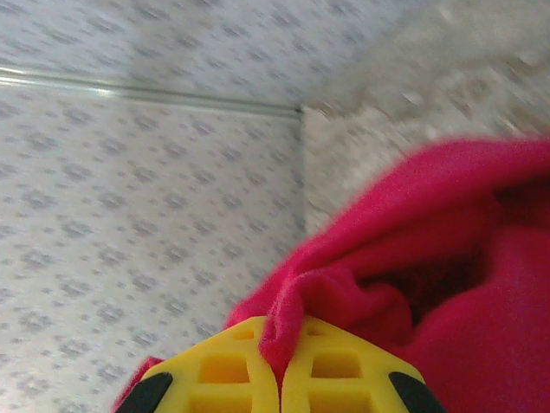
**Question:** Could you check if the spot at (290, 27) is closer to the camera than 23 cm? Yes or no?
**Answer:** no

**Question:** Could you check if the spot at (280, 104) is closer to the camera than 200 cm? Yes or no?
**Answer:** yes

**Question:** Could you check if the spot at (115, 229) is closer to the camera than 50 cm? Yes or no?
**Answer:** no

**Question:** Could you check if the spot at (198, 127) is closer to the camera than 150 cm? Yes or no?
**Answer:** yes

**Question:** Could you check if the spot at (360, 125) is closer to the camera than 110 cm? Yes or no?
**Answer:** yes

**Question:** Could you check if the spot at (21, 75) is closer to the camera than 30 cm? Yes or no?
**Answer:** no

